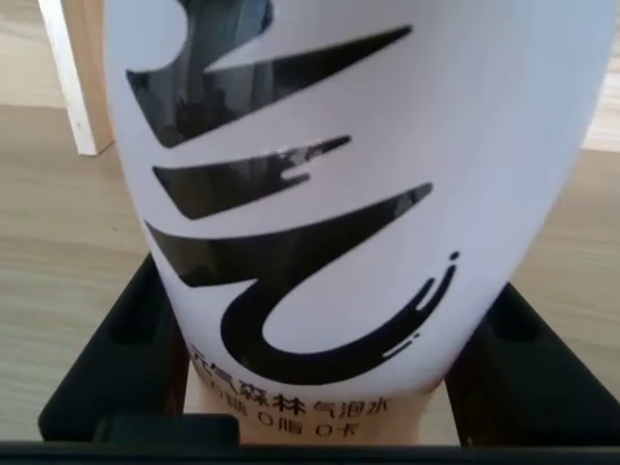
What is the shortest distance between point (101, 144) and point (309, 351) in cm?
34.0

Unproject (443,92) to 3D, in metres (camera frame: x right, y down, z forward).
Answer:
(0.016, -0.016, 0.050)

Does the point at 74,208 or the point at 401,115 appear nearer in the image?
the point at 401,115

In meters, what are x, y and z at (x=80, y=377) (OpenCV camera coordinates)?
(-0.039, 0.025, 0.069)

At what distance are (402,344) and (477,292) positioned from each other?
0.049 feet

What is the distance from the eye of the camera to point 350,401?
3.04 inches

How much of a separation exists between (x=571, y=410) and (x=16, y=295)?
24.0 cm

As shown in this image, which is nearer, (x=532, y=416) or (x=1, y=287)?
(x=532, y=416)

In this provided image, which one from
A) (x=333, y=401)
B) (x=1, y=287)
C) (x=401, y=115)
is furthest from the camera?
(x=1, y=287)

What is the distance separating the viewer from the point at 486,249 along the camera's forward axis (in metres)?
0.065

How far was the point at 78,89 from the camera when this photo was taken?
32.6 cm

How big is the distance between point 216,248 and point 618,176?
39.1 cm

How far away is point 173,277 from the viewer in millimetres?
73

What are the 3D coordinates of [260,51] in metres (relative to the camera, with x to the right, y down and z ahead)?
(-0.006, -0.021, 0.048)

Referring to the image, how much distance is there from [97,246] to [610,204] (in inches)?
13.93

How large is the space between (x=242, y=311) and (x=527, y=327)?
0.057 metres

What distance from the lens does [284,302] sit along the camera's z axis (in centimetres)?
6.5

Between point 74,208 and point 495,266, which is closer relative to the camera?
point 495,266

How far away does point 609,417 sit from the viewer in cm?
6.9

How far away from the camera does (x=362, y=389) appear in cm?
7.6

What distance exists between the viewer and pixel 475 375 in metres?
0.083

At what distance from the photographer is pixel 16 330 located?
0.626 ft

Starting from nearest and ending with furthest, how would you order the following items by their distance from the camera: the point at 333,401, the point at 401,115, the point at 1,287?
the point at 401,115 < the point at 333,401 < the point at 1,287
